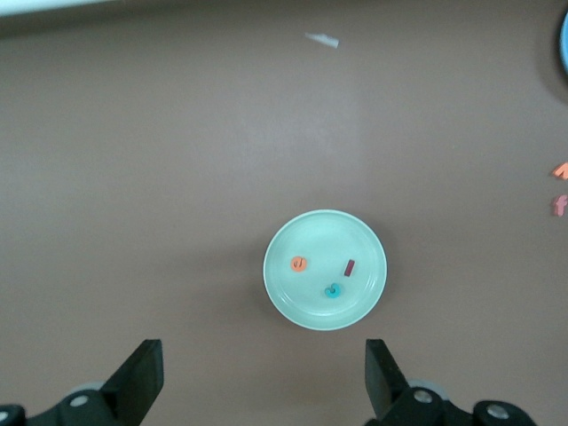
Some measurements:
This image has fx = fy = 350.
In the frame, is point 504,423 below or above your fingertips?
below
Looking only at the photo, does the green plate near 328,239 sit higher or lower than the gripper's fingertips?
higher
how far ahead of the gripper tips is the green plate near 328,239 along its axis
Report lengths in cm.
approximately 40.2 cm
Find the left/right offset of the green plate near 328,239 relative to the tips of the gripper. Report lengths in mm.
79 mm to the right
